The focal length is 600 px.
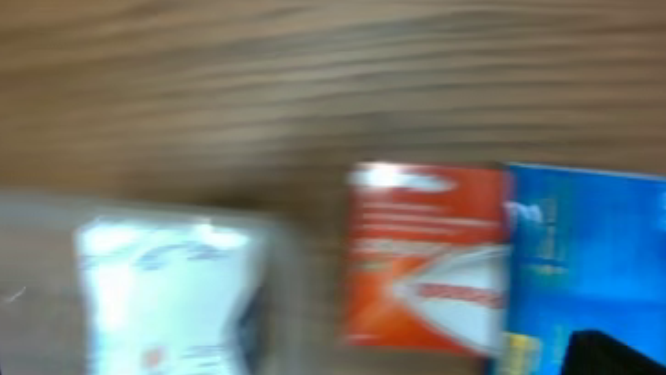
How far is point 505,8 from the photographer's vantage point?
303 mm

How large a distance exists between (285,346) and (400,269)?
0.262 feet

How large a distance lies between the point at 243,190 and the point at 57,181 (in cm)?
10.1

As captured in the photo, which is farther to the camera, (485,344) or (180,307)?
(485,344)

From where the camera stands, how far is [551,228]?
284 mm

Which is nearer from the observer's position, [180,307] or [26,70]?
[180,307]

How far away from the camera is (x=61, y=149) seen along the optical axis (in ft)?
1.002

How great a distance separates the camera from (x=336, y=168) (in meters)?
0.310

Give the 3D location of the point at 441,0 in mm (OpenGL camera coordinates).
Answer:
(54, 94, -302)

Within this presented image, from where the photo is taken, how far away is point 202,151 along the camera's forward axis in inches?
12.10

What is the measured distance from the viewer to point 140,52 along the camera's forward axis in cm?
30.1

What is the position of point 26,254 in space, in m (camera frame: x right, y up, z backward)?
(-0.167, -0.037, -0.311)

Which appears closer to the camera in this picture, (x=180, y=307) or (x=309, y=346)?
(x=180, y=307)

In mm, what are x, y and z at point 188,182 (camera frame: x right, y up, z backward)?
(-77, 2, -309)

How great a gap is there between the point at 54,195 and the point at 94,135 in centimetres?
4.0

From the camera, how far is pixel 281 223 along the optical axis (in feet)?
1.022

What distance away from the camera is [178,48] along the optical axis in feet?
0.989

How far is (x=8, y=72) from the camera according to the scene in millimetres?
301

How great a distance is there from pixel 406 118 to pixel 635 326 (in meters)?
0.140

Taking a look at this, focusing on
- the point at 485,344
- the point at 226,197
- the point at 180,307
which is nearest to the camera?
the point at 180,307

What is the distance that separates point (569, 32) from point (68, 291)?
0.961 feet

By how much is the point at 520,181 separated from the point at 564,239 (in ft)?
0.108

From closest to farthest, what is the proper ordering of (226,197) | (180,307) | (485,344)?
(180,307)
(485,344)
(226,197)
